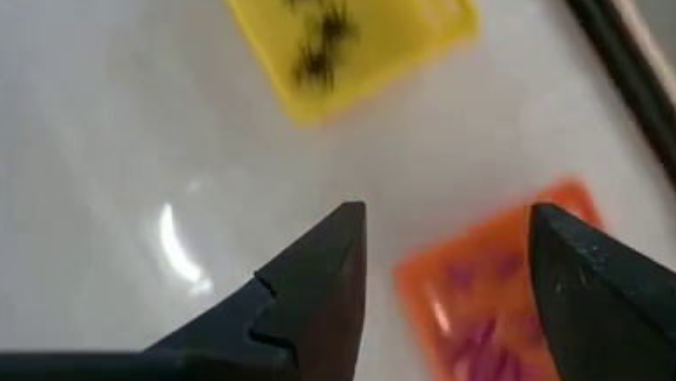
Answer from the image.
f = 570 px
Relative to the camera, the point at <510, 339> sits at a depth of 34.1 cm.
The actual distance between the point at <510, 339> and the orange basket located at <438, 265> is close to 6.3 cm.
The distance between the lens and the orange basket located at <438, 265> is 33.8 cm.
